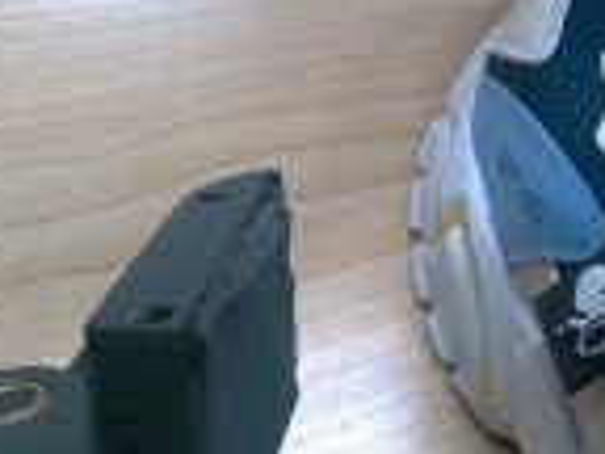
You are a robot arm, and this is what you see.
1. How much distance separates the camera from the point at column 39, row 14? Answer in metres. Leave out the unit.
0.222
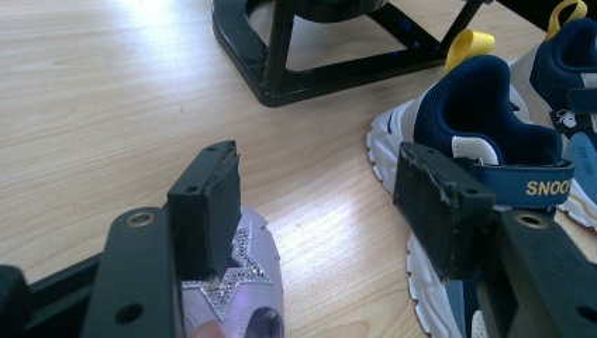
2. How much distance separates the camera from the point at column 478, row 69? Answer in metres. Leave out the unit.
0.194
